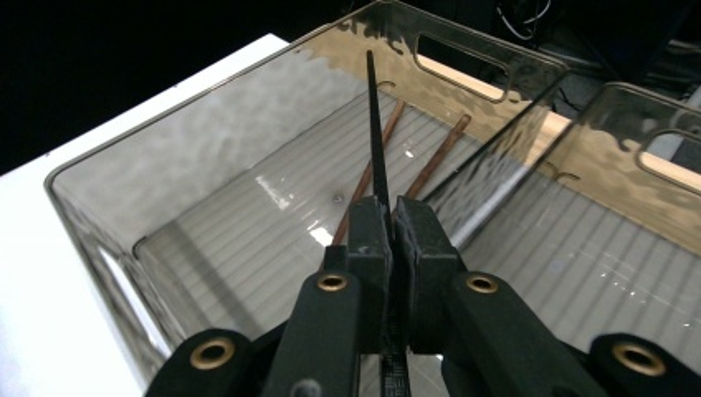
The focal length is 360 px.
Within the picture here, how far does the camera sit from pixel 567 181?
9.94 inches

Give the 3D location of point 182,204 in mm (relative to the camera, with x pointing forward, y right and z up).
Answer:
(255, -119, -4)

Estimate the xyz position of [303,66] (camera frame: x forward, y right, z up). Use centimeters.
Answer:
(26.6, -3.5, 9.8)

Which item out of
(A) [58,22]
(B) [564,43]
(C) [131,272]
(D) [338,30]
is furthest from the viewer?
(B) [564,43]

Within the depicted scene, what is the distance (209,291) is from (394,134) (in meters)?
0.179

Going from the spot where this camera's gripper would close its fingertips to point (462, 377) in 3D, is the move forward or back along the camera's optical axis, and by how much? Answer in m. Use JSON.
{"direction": "back", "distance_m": 0.046}

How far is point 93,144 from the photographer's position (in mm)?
313

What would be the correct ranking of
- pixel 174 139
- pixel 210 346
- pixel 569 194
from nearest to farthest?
pixel 210 346 < pixel 174 139 < pixel 569 194

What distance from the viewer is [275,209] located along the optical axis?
25.5 cm

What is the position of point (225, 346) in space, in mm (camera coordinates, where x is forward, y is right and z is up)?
(56, -20, -23)

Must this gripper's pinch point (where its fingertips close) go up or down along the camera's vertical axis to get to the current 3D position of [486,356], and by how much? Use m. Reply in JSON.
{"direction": "down", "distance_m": 0.017}

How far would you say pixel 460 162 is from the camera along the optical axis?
0.268 m

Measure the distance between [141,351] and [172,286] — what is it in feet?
0.332

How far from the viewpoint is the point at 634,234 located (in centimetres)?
22.5

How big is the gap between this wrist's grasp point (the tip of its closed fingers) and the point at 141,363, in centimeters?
9.9

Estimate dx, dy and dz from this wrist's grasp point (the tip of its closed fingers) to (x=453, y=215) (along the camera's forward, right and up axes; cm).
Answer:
(9.2, 5.0, -0.3)

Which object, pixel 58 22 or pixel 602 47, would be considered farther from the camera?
pixel 602 47

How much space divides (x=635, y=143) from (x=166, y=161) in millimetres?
289

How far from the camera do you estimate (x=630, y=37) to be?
1135 millimetres

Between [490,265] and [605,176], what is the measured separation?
101 millimetres

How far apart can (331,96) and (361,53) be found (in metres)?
0.044

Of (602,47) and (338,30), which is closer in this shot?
(338,30)

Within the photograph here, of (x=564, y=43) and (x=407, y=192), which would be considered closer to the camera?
(x=407, y=192)

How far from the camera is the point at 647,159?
0.704 ft

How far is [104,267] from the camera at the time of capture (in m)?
0.163

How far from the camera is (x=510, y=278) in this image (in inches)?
8.38

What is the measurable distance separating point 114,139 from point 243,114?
0.081m
